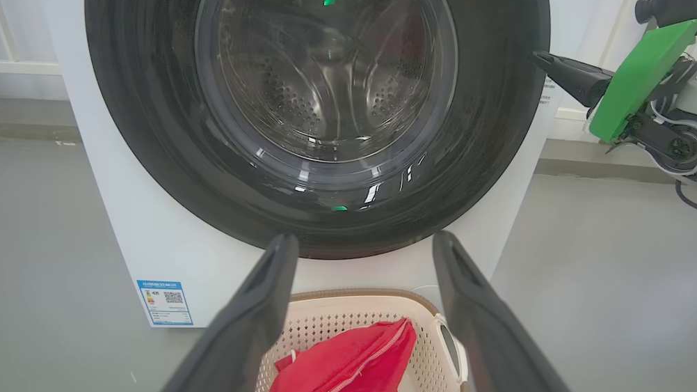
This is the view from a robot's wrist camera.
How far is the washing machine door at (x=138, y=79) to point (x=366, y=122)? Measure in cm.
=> 27.0 cm
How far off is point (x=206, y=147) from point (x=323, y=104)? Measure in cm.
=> 16.1 cm
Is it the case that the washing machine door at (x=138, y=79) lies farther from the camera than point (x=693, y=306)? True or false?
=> False
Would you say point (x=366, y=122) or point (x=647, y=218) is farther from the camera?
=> Point (x=647, y=218)
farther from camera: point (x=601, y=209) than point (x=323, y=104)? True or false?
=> True
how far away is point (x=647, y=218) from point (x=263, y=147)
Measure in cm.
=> 136.7 cm
